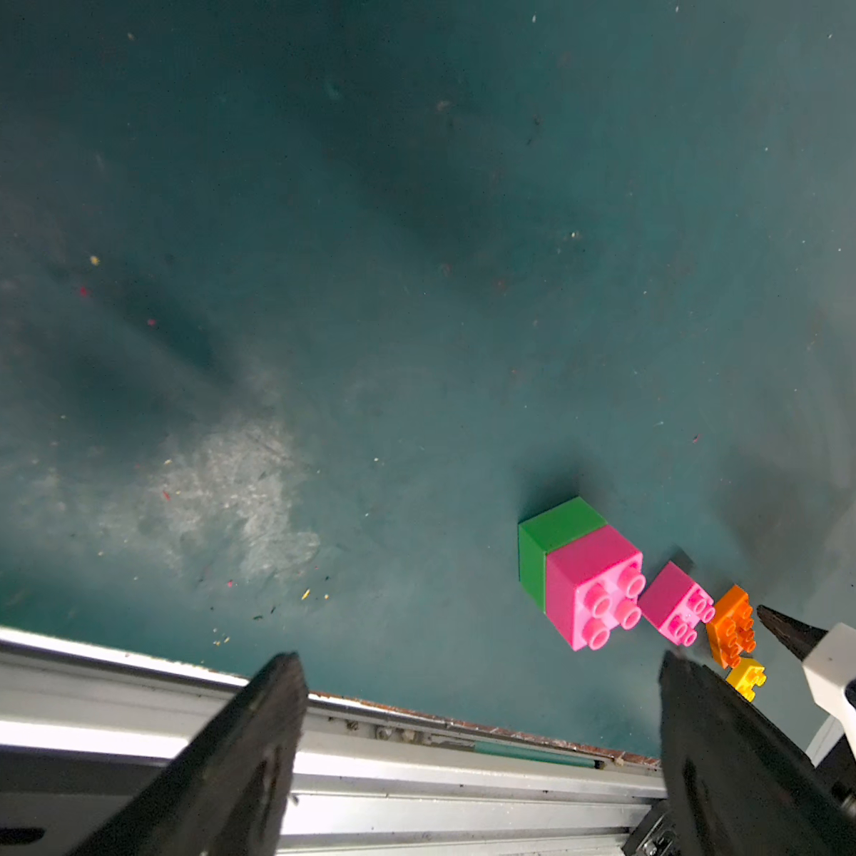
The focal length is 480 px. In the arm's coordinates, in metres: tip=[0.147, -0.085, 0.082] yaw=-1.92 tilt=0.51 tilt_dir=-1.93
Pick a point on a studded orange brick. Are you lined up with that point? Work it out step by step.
Studded orange brick: pixel (732, 622)
Spot straight below the gripper: (371, 480)
Offset right in the image ≈ 0.224 m
Offset up in the image ≈ -0.177 m
Image right, in the arm's axes = (cos(yaw), sin(yaw)) = (cos(-1.92), sin(-1.92)) = (-0.342, -0.940)
Image up, in the arm's axes = (-sin(yaw), cos(yaw)) = (0.940, -0.342)
Move = offset right × image right + offset up × image up = 0.224 × (-0.342, -0.940) + (-0.177) × (0.940, -0.342) = (-0.243, -0.150) m
Target = tip + move = (0.147, -0.085) + (-0.243, -0.150) = (-0.096, -0.235) m
Distance to move = √((-0.243)² + (-0.150)²) = 0.286 m
Lined up (within 0.02 m)? 0.286 ≥ 0.02, so no
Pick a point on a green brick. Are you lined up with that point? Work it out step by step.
Green brick: pixel (552, 530)
Spot straight below the gripper: (371, 480)
Offset right in the image ≈ 0.066 m
Offset up in the image ≈ -0.039 m
Image right, in the arm's axes = (cos(yaw), sin(yaw)) = (cos(-1.92), sin(-1.92)) = (-0.342, -0.940)
Image up, in the arm's axes = (-sin(yaw), cos(yaw)) = (0.940, -0.342)
Move = offset right × image right + offset up × image up = 0.066 × (-0.342, -0.940) + (-0.039) × (0.940, -0.342) = (-0.059, -0.049) m
Target = tip + move = (0.147, -0.085) + (-0.059, -0.049) = (0.088, -0.134) m
Distance to move = √((-0.059)² + (-0.049)²) = 0.077 m
Lined up (within 0.02 m)? 0.077 ≥ 0.02, so no
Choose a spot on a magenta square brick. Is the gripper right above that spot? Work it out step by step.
Magenta square brick: pixel (595, 581)
Spot straight below the gripper: (371, 480)
Offset right in the image ≈ 0.066 m
Offset up in the image ≈ -0.041 m
Image right, in the arm's axes = (cos(yaw), sin(yaw)) = (cos(-1.92), sin(-1.92)) = (-0.342, -0.940)
Image up, in the arm's axes = (-sin(yaw), cos(yaw)) = (0.940, -0.342)
Move = offset right × image right + offset up × image up = 0.066 × (-0.342, -0.940) + (-0.041) × (0.940, -0.342) = (-0.061, -0.048) m
Target = tip + move = (0.147, -0.085) + (-0.061, -0.048) = (0.086, -0.133) m
Distance to move = √((-0.061)² + (-0.048)²) = 0.078 m
Lined up (within 0.02 m)? 0.078 ≥ 0.02, so no
